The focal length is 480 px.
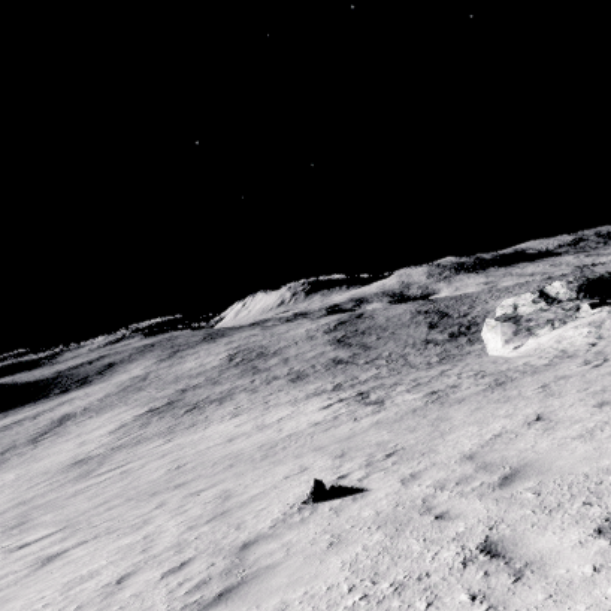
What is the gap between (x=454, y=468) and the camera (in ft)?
26.9

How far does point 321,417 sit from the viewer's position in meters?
23.5

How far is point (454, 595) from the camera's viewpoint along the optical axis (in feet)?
13.5

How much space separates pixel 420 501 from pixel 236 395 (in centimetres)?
4701

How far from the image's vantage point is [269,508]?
9217 mm

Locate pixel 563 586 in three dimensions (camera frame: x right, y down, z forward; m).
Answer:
(1.94, 2.15, 3.76)

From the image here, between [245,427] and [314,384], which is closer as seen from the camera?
[245,427]

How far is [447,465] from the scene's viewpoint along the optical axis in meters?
8.54

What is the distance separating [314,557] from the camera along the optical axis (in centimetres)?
601

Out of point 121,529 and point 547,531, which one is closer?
point 547,531

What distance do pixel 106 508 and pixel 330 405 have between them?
52.2 feet

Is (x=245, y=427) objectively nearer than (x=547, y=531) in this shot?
No

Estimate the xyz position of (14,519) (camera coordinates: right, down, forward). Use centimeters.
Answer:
(-1205, 893, 1866)

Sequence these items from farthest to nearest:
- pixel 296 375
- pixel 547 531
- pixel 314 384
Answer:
pixel 296 375, pixel 314 384, pixel 547 531

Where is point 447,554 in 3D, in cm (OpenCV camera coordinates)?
(141, 256, 494)

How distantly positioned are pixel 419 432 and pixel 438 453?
9.65 feet

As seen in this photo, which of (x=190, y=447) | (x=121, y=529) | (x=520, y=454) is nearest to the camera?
(x=520, y=454)

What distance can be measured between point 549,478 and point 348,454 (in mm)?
6522

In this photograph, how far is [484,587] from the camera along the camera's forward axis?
4082 millimetres

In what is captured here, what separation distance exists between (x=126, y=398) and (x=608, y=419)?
72.8 meters

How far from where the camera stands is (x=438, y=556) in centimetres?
497

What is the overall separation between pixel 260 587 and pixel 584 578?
3435 millimetres

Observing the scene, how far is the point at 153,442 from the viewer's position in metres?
35.2
